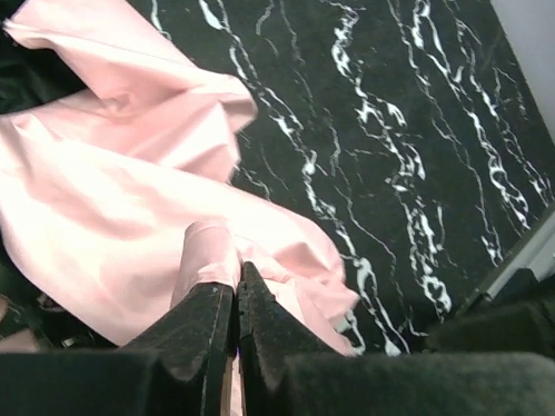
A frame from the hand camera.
Q1. depth of pixel column 291, row 332
Tell me briefly.
A1. 8.7 cm from the camera.

Q2. depth of pixel column 171, row 61
Tell me briefly.
A2. 25.3 cm from the camera.

Q3. depth of pixel column 359, row 48
Tell me briefly.
A3. 43.9 cm from the camera.

Q4. depth of pixel column 420, row 274
Tell me briefly.
A4. 45.1 cm from the camera.

